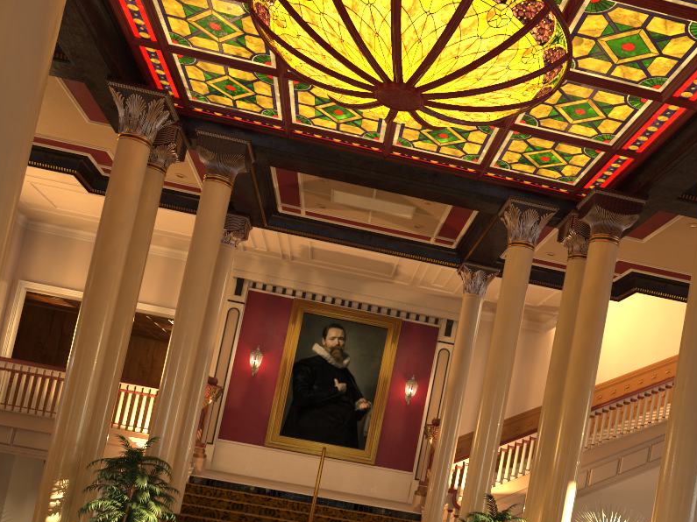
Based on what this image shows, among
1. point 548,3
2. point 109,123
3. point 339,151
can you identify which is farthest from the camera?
point 109,123

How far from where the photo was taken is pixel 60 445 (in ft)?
27.2

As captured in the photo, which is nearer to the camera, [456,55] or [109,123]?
[456,55]

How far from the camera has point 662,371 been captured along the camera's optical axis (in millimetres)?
17963

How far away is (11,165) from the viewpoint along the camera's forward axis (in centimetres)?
412

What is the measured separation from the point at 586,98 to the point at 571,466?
13.0 feet

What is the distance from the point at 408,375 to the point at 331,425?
2.10 metres

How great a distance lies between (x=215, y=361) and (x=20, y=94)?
13950 mm

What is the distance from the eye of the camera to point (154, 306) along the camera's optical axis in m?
17.9

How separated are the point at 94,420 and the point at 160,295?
9.03m

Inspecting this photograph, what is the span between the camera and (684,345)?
4.07 meters

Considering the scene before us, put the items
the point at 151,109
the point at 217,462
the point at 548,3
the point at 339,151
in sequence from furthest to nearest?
the point at 217,462 > the point at 339,151 > the point at 151,109 > the point at 548,3

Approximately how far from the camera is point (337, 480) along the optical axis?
16.8m

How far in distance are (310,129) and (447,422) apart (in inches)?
211

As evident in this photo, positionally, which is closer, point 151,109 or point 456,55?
point 456,55

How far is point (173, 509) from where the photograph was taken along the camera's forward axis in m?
12.0

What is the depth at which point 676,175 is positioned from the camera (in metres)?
8.38

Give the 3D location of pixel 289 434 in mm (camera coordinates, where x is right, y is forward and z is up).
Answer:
(-1312, 17071, -3910)

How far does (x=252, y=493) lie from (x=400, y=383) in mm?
5377

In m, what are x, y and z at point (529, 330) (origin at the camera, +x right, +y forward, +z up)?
(4.35, 18.13, -1.63)

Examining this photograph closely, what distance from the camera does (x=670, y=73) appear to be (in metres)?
7.17

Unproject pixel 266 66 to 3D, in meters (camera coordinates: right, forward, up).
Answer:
(-0.87, 8.75, 2.00)

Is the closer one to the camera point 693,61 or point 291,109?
point 693,61
